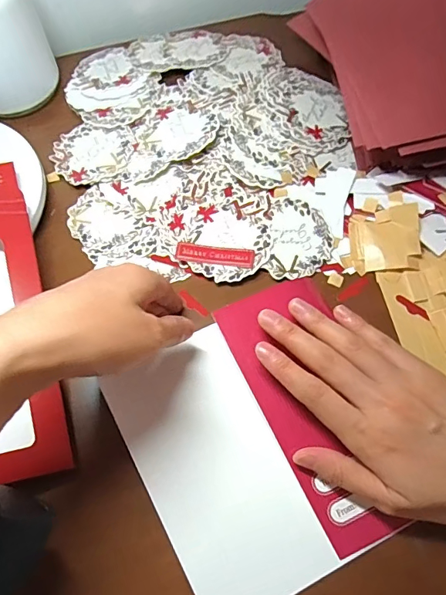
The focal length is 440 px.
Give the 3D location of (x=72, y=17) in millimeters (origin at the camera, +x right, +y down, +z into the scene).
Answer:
(-146, -269, 450)

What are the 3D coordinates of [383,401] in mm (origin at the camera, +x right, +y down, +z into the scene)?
(91, 59, 247)

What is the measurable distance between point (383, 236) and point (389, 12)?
19.1 cm

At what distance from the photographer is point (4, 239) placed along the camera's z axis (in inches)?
12.11

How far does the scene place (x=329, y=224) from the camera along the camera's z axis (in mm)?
355

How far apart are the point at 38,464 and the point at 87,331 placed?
12.1cm

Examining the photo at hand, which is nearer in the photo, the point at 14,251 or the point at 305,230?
the point at 14,251

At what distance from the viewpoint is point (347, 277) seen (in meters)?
0.34

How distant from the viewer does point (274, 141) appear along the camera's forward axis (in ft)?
1.25

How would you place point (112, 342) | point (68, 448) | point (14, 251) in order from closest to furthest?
point (112, 342)
point (68, 448)
point (14, 251)

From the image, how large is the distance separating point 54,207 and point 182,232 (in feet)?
0.38

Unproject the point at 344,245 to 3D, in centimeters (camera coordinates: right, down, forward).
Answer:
(9.3, -3.9, 34.8)

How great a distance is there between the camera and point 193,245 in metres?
0.34

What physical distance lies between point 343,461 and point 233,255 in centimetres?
16.6

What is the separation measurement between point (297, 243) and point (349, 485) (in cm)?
17.9

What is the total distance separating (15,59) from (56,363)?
1.067ft

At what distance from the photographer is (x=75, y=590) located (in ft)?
0.77

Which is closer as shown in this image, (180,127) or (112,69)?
(180,127)

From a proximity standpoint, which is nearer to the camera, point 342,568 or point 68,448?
point 342,568

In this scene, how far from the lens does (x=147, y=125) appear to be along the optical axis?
39.6cm

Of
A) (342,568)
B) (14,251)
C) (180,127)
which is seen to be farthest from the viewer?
(180,127)

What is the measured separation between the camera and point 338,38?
0.38m

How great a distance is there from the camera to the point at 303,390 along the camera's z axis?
25.5 cm
